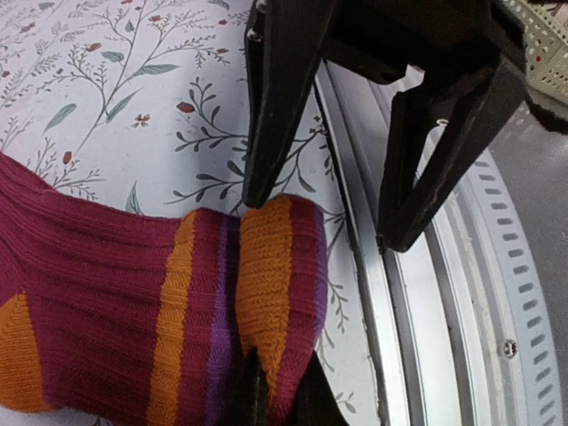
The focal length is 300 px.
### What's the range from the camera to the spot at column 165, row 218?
Approximately 115 millimetres.

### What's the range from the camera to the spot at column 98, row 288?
Approximately 92 millimetres.

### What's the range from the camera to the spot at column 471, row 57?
Approximately 80 millimetres.

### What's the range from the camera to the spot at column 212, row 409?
Approximately 82 millimetres.

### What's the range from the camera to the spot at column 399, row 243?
Approximately 98 millimetres.

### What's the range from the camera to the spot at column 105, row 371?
Approximately 79 millimetres.

